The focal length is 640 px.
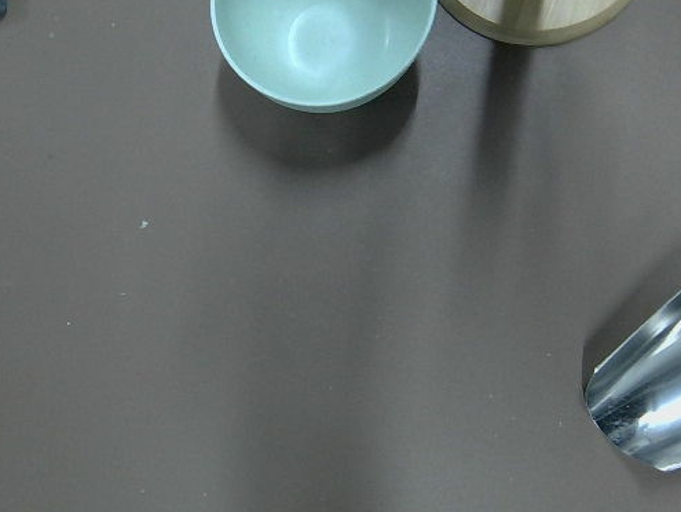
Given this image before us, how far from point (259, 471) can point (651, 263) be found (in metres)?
0.28

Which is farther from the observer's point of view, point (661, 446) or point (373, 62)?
point (373, 62)

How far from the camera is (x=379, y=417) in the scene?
398 millimetres

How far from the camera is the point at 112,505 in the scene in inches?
15.83

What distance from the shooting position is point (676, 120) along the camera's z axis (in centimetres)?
41.0

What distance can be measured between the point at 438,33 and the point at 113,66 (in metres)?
0.23

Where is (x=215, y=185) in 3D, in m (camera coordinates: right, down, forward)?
(-0.084, -0.048, 0.426)

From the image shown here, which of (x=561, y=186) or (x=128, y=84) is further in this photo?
(x=128, y=84)

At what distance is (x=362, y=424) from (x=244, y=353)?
0.289 feet

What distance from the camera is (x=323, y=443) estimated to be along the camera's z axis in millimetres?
398

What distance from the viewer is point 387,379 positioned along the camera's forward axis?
401mm

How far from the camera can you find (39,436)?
1.350 ft

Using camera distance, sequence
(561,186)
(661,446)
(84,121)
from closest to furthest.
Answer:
(661,446) → (561,186) → (84,121)

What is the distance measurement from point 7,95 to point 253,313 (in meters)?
0.24

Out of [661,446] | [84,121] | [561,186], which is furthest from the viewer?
[84,121]

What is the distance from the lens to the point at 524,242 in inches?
16.00

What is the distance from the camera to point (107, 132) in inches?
17.18

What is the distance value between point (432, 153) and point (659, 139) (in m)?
0.14

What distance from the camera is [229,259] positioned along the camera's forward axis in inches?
16.48

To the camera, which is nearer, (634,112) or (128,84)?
(634,112)

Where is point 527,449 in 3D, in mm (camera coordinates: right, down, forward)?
(113, 118, 390)

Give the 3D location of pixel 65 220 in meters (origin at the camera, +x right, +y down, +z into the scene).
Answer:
(-0.189, -0.024, 0.430)

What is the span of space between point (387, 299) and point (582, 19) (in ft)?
0.71
